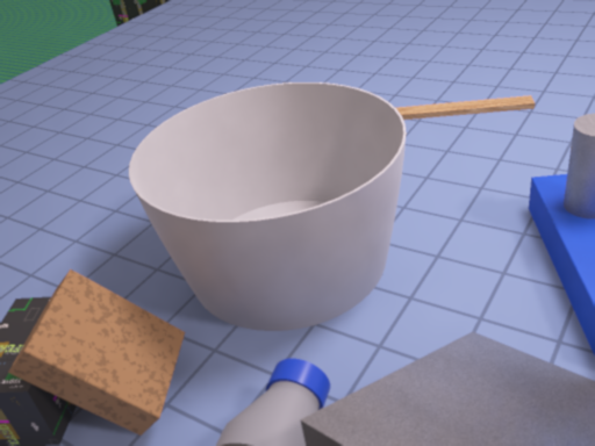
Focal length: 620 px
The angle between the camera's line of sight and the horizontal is 35 degrees.
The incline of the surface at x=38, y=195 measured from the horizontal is 0 degrees.
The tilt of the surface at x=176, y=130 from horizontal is 84 degrees.
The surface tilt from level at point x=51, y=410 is 90 degrees.
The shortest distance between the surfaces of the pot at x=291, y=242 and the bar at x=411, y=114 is 139 mm.
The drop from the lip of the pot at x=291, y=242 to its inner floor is 91 mm.
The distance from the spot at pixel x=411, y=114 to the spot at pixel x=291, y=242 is 294 mm.
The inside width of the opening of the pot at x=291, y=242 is 165 mm.
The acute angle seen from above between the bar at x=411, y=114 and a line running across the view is 5 degrees.
